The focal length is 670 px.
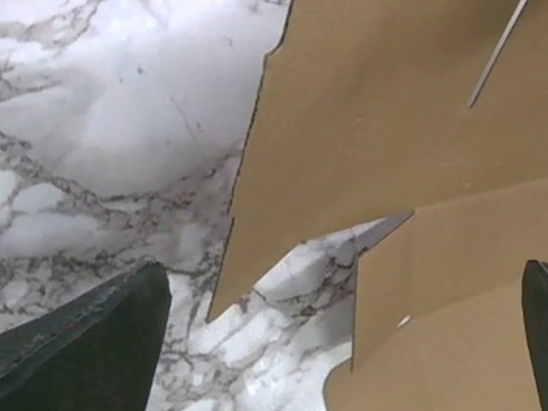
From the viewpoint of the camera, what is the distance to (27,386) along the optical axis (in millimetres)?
94

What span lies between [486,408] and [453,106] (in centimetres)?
17.8

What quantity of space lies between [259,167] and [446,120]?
9.6 cm

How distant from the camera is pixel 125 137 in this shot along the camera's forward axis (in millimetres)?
284

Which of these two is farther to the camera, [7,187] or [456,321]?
[456,321]

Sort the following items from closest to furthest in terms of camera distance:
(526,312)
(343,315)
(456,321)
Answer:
(526,312) → (343,315) → (456,321)

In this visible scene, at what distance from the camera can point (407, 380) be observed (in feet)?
1.083

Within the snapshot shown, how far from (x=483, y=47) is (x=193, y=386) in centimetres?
17.7

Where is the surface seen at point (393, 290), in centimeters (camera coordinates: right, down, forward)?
(5.7, 4.0, 31.6)

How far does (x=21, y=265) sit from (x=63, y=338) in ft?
0.553

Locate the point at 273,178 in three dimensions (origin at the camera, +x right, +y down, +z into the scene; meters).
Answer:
(0.001, -0.009, 0.221)

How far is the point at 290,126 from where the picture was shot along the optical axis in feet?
0.677

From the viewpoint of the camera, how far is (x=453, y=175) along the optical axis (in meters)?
0.306

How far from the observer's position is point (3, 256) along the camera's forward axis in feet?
0.851

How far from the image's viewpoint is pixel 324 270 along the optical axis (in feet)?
1.040

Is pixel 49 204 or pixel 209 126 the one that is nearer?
pixel 49 204

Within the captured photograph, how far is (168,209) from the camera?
288 mm

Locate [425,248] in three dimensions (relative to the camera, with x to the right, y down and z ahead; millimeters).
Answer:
(75, 21, 325)

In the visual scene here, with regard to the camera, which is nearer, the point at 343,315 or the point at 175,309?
the point at 175,309

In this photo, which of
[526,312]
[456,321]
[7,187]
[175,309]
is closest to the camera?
[526,312]

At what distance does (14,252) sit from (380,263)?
14.8 cm

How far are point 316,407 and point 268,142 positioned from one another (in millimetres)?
152

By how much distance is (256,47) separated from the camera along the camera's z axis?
314mm
